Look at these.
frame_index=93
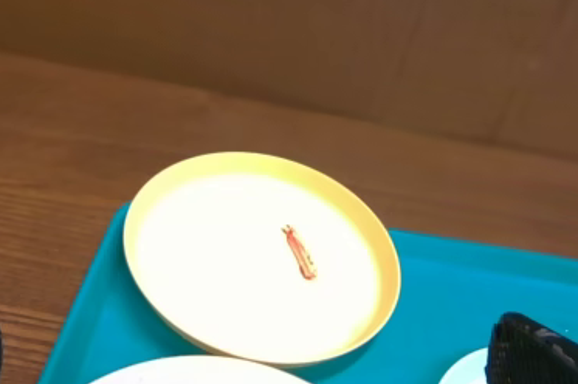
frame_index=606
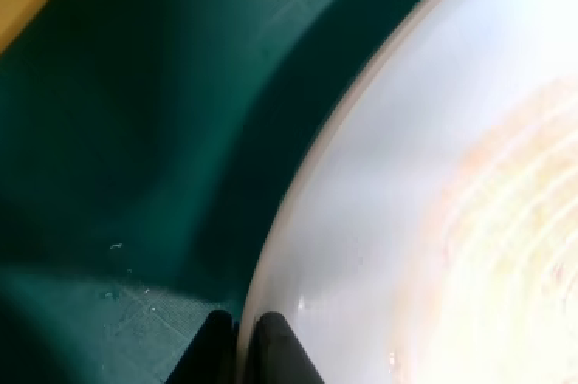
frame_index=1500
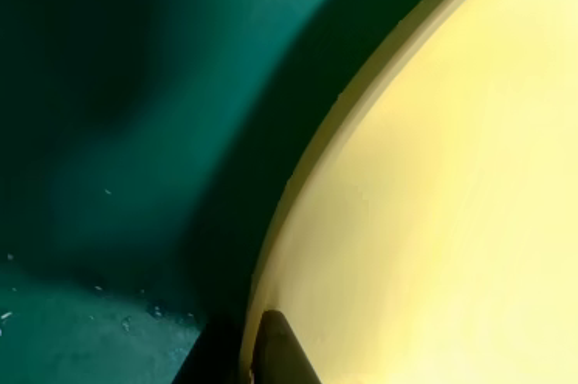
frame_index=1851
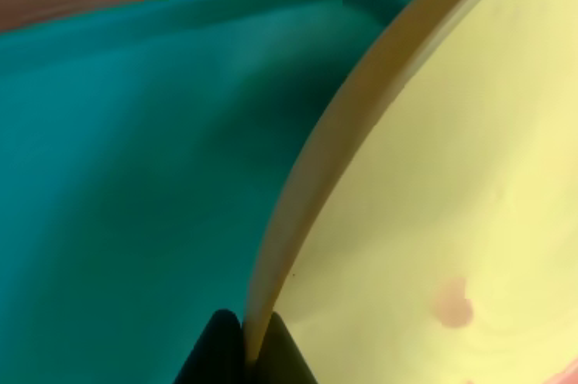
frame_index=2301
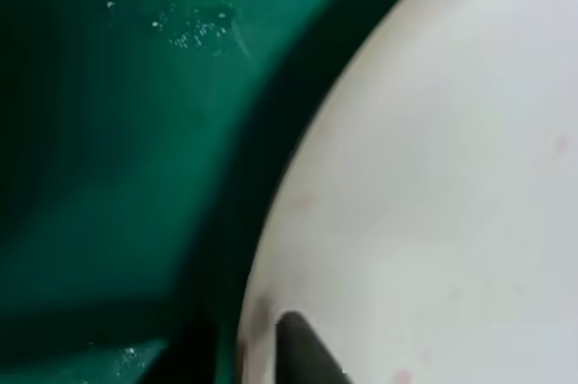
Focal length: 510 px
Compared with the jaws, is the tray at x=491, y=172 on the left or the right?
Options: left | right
right

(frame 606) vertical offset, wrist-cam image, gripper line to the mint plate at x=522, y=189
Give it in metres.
0.019 m up.

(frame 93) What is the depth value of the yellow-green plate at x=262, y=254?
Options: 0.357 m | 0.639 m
0.357 m

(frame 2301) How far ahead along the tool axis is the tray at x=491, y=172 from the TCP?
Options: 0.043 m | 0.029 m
0.029 m

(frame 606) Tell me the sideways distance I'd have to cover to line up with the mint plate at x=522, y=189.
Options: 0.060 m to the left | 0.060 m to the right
0.060 m to the right

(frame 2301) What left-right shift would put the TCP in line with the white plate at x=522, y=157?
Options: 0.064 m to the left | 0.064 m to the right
0.064 m to the right

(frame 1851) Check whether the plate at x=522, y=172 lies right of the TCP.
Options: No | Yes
Yes

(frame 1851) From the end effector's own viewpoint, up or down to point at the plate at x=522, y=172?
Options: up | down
up

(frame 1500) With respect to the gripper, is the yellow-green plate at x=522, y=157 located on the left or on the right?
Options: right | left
right

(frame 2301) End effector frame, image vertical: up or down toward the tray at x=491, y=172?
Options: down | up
up

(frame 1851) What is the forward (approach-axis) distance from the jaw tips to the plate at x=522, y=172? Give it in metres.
0.014 m.

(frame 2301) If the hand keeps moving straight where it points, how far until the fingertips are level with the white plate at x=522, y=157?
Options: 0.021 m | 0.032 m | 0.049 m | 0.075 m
0.032 m

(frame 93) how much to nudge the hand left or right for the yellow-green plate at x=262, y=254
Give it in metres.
0.013 m to the right.

